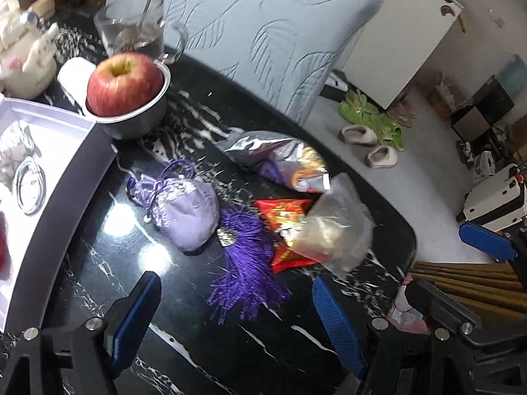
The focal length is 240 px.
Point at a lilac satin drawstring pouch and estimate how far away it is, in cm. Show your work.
Pixel: (182, 204)
Edges: (156, 178), (209, 238)
Size in pixels = sqrt((209 - 156)**2 + (238 - 178)**2) = 80 px
Actual size ~ 6.8 cm
Distance = focal length * actual size / size in pixels = 240 * 6.8 / 80 = 20.4 cm
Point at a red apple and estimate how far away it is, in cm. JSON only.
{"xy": [123, 82], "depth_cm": 17.7}
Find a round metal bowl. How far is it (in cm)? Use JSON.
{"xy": [132, 125], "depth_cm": 21.2}
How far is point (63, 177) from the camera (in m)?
0.170
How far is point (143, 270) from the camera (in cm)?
20.6
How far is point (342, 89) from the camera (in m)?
1.186
